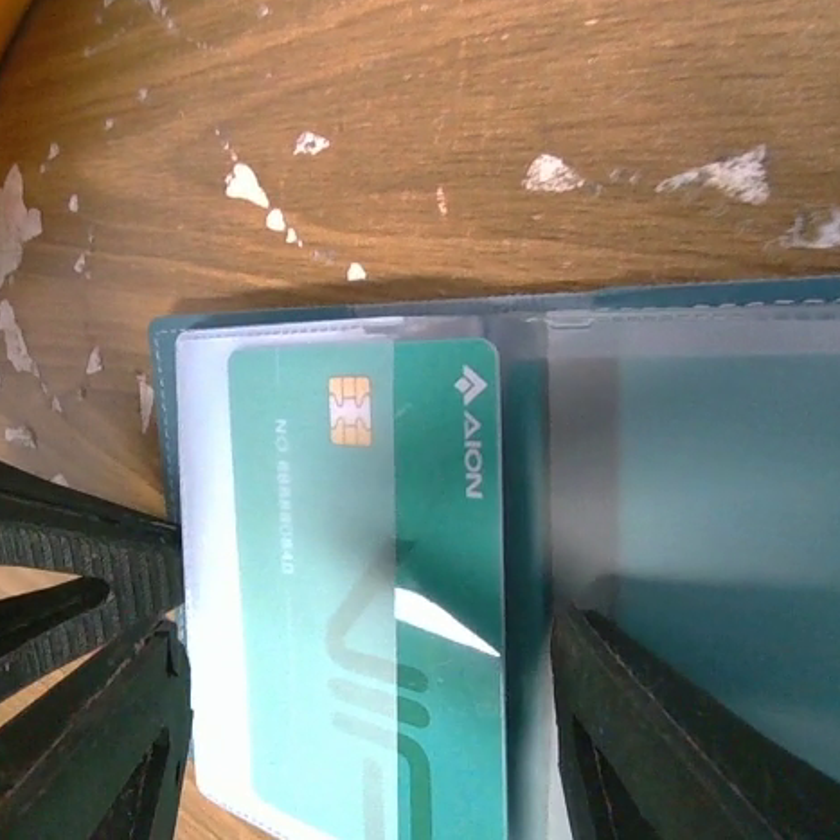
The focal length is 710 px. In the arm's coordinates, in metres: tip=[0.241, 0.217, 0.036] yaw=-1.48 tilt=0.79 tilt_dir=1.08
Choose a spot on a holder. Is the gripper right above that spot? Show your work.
Holder: pixel (725, 443)
Spot straight below the gripper: (424, 627)
Gap right in the image ≈ 0.040 m
Gap up in the image ≈ 0.029 m
Image right, in the arm's axes = (cos(yaw), sin(yaw)) = (cos(-1.48), sin(-1.48)) = (0.091, -0.996)
Image up, in the arm's axes = (-sin(yaw), cos(yaw)) = (0.996, 0.091)
Move = gap right × image right + gap up × image up = 0.040 × (0.091, -0.996) + 0.029 × (0.996, 0.091) = (0.033, -0.037) m
Target = tip + move = (0.241, 0.217) + (0.033, -0.037) = (0.274, 0.180) m
Length of the move = √(0.033² + (-0.037)²) = 0.050 m
Lined up (within 0.02 m)? 0.050 ≥ 0.02, so no
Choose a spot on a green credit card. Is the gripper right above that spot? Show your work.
Green credit card: pixel (366, 518)
Spot straight below the gripper: (424, 627)
Gap right in the image ≈ -0.010 m
Gap up in the image ≈ 0.015 m
Image right, in the arm's axes = (cos(yaw), sin(yaw)) = (cos(-1.48), sin(-1.48)) = (0.091, -0.996)
Image up, in the arm's axes = (-sin(yaw), cos(yaw)) = (0.996, 0.091)
Move = gap right × image right + gap up × image up = -0.010 × (0.091, -0.996) + 0.015 × (0.996, 0.091) = (0.014, 0.011) m
Target = tip + move = (0.241, 0.217) + (0.014, 0.011) = (0.255, 0.228) m
Length of the move = √(0.014² + 0.011²) = 0.018 m
Lined up (within 0.02 m)? 0.018 < 0.02, so yes
